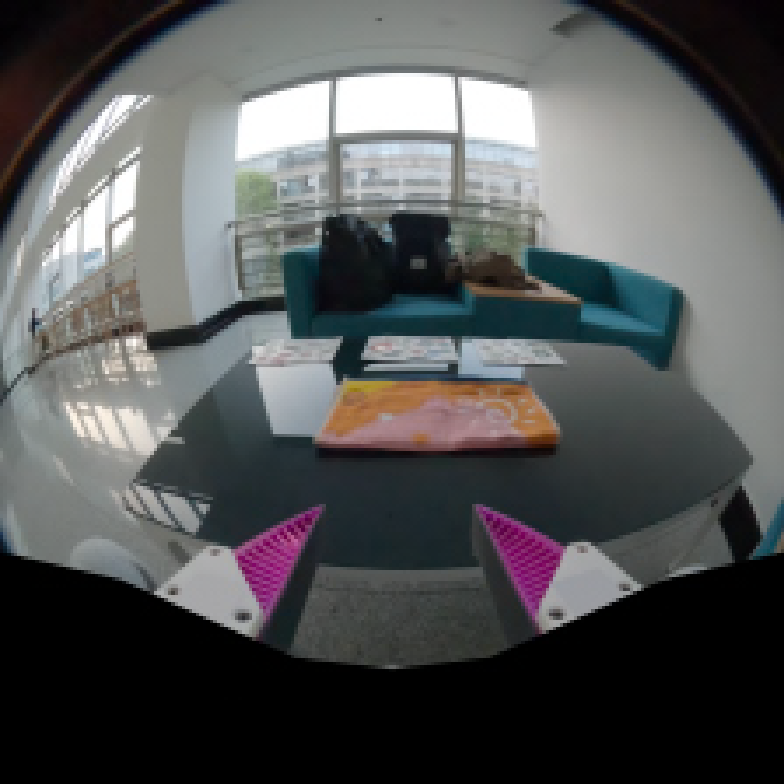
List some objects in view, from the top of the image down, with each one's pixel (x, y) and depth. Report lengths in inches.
- black backpack: [421, 239], 53.1 in
- black backpack: [355, 260], 40.5 in
- brown bag: [484, 267], 42.7 in
- teal sofa: [621, 306], 52.8 in
- teal sofa: [460, 313], 42.2 in
- folded orange towel: [365, 414], 17.7 in

